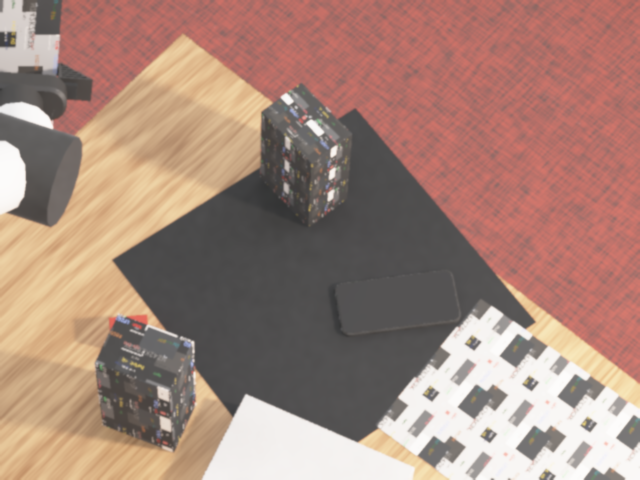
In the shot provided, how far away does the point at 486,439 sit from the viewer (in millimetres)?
2778

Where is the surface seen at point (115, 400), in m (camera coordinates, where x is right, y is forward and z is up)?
(-0.231, 2.688, -0.182)

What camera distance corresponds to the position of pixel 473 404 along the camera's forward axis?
2.80 m

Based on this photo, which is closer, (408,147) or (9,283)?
(9,283)

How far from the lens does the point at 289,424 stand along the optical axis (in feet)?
8.99

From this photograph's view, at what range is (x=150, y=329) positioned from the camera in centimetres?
263.5

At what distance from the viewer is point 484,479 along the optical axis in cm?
275.5

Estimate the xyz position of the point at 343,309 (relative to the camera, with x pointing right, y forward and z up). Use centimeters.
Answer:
(2.8, 284.1, -8.3)

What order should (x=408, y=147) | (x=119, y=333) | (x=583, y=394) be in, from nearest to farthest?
(x=119, y=333) → (x=583, y=394) → (x=408, y=147)

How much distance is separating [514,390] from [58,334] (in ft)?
1.79

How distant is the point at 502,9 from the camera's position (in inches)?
161.24

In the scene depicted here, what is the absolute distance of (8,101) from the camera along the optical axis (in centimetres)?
248.2

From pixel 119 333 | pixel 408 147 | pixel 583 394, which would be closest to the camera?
pixel 119 333

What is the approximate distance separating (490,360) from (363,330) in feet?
0.51

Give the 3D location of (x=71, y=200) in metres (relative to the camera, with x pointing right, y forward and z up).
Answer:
(-0.304, 2.908, 0.048)

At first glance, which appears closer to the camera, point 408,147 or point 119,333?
point 119,333

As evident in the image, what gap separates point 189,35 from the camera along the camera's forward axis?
405.4cm

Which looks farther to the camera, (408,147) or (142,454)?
(408,147)

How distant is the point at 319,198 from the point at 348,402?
25.0 centimetres

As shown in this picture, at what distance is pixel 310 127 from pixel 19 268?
1.306 feet

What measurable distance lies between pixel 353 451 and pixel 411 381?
131 millimetres

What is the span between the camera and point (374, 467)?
2.72 metres

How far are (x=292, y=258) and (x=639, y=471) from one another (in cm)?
48.8
